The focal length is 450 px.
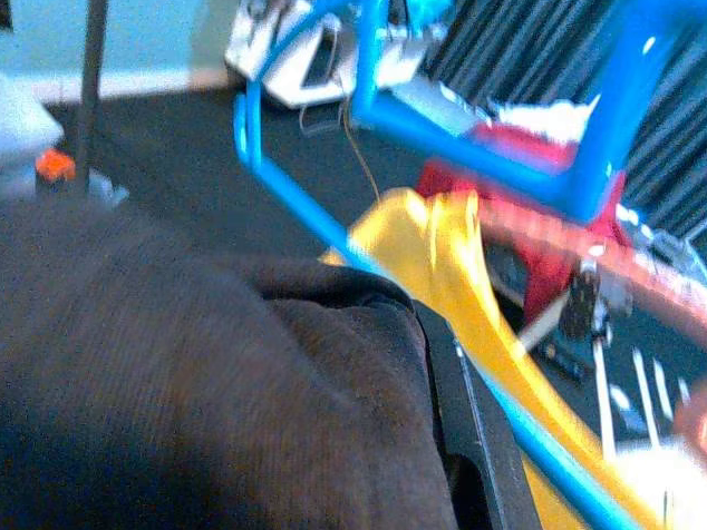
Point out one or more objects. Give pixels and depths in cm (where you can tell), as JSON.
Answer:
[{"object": "garment", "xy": [197, 388], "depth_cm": 5.8}, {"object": "blue hanger", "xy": [364, 98]}]

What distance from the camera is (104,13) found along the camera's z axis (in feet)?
1.826

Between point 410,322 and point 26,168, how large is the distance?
1.069 meters

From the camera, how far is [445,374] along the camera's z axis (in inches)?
3.08

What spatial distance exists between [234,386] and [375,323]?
0.092 ft

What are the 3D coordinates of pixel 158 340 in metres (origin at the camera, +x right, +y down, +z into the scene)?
(-0.026, 0.010, 0.059)

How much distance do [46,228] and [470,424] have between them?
7.0cm

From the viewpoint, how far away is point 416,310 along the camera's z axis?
99 mm

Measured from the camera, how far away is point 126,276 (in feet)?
0.201

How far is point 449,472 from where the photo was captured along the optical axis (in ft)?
0.216

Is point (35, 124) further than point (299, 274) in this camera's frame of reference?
Yes

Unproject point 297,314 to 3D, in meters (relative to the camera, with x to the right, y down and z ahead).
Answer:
(-0.009, 0.008, 0.071)

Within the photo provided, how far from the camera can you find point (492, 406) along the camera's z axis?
7.7cm

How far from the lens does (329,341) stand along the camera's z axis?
6.8 centimetres

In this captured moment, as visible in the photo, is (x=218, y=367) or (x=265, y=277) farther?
(x=265, y=277)

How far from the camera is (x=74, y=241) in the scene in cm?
6.4
